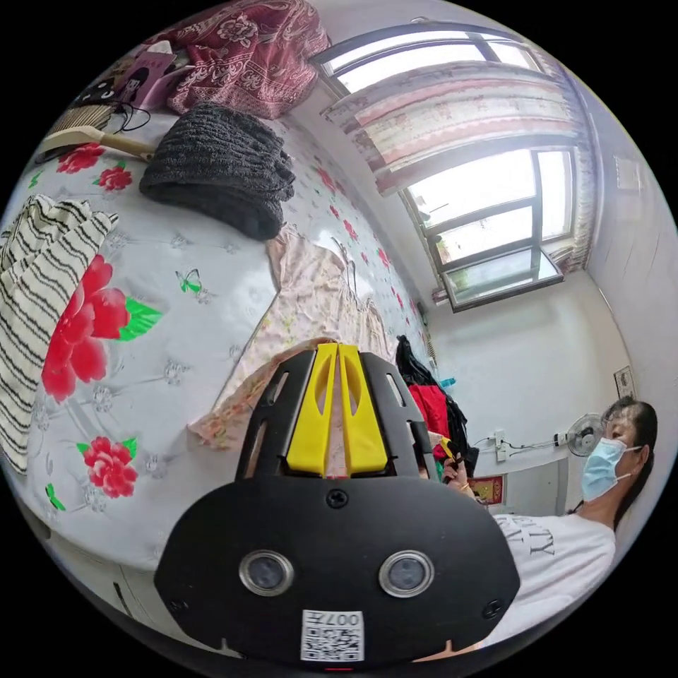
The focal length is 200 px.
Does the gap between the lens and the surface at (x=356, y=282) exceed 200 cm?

No.

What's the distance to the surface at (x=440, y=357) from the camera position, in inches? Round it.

83 in.

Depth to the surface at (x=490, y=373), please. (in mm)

1690 mm.

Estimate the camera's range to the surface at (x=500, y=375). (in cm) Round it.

161 cm.

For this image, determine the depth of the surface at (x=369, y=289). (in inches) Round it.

37 in.

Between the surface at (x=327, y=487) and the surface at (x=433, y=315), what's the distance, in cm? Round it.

261 cm.

